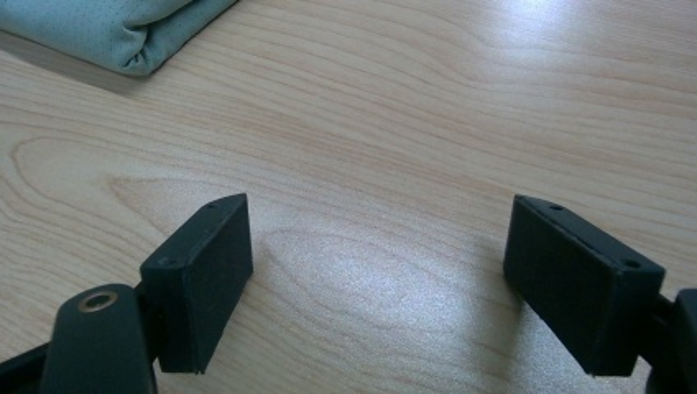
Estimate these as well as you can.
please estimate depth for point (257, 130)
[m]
0.133m
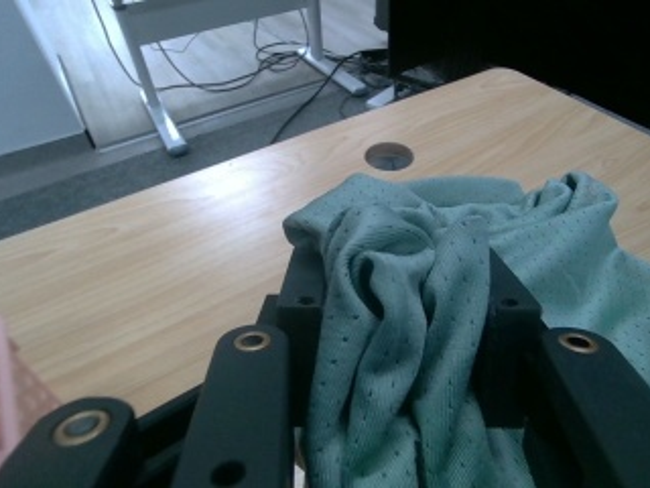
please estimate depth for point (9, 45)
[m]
1.371m
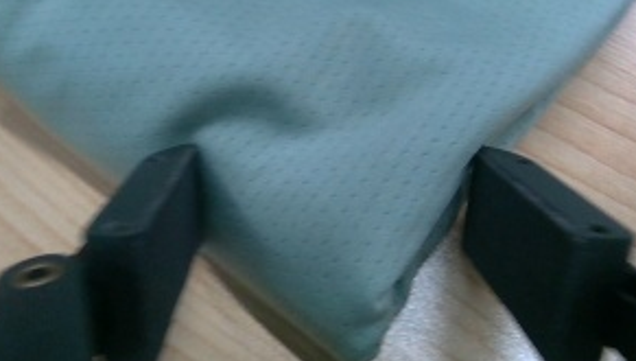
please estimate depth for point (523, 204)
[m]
0.076m
